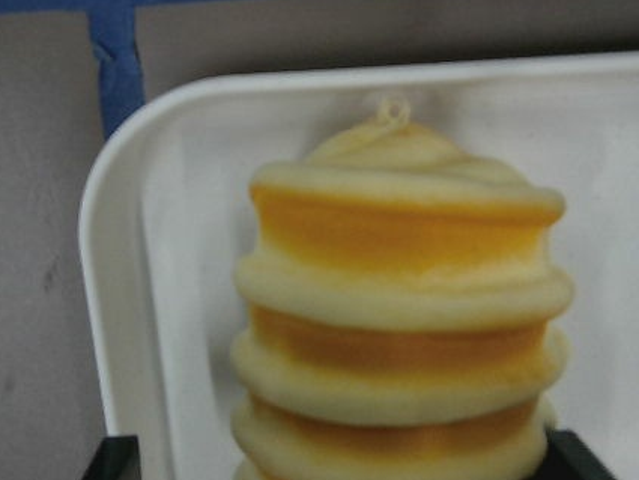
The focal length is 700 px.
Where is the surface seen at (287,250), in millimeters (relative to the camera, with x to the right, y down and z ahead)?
(-5, 2, 120)

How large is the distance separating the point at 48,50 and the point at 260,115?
47 millimetres

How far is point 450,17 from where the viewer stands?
14.3 centimetres

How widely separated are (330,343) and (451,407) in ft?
0.073

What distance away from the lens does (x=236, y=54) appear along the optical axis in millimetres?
145

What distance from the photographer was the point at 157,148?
0.480ft

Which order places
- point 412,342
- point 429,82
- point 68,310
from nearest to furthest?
point 412,342 → point 429,82 → point 68,310

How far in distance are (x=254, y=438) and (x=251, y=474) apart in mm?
11

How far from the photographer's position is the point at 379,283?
11.5 cm

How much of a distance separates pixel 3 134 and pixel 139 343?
5.6 centimetres

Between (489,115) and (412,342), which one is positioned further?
(489,115)

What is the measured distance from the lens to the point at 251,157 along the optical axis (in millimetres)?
149

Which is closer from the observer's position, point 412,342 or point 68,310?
point 412,342

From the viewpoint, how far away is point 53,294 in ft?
0.531

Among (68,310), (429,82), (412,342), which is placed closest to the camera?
(412,342)

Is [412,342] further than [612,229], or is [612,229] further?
[612,229]

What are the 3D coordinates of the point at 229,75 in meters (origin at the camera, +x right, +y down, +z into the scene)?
(-0.019, -0.035, 0.146)

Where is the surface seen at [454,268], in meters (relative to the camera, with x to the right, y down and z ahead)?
(0.022, 0.005, 0.115)

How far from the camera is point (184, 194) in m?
0.152

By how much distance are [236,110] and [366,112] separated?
27 mm

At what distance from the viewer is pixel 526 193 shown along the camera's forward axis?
116 mm

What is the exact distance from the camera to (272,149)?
0.487ft
